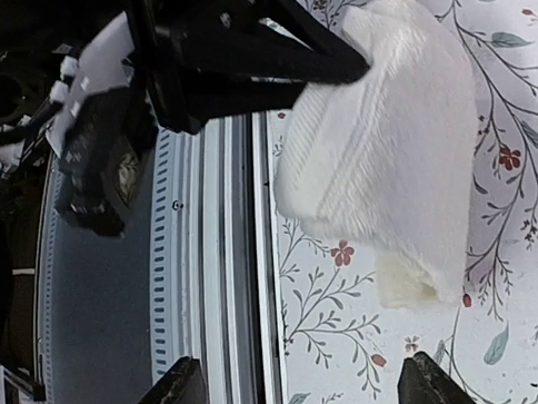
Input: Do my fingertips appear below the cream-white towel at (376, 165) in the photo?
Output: yes
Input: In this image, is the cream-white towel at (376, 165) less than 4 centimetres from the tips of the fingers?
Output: no
